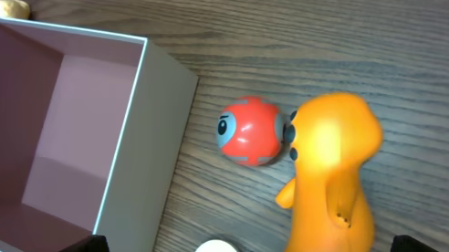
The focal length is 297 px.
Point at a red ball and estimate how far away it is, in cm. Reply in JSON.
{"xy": [247, 130], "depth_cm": 22.9}
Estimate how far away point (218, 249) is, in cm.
27.2
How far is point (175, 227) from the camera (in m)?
0.30
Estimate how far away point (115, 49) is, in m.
0.27
